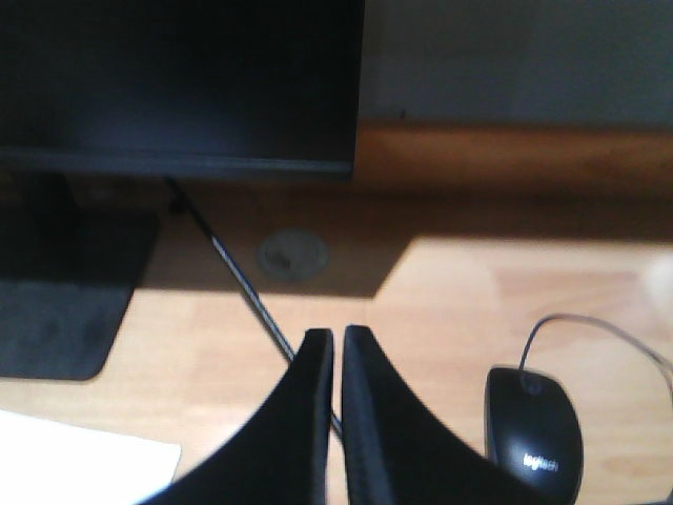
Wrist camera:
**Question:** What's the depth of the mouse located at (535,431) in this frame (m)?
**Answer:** 0.344 m

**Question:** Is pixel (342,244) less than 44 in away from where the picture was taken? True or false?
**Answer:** true

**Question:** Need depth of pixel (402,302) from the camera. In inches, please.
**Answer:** 17.9 in

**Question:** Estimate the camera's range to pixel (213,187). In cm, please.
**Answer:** 56.1 cm

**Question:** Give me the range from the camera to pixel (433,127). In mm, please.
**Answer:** 512 mm

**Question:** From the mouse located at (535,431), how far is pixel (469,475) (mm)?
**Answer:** 317 mm

